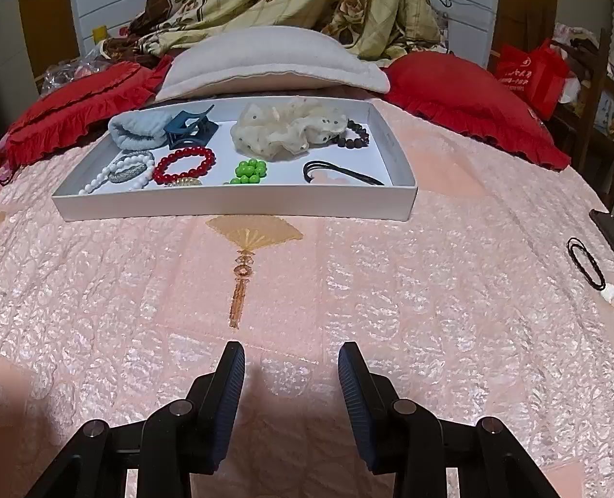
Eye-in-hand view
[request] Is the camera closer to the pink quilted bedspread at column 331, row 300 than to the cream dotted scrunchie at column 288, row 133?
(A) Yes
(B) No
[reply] (A) Yes
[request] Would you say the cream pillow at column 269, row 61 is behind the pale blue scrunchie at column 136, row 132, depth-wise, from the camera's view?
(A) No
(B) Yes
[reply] (B) Yes
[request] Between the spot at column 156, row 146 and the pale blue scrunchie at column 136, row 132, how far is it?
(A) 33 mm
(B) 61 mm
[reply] (A) 33 mm
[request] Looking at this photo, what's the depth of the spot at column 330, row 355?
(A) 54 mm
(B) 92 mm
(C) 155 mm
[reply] (C) 155 mm
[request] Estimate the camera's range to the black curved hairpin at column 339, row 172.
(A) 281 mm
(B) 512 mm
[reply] (A) 281 mm
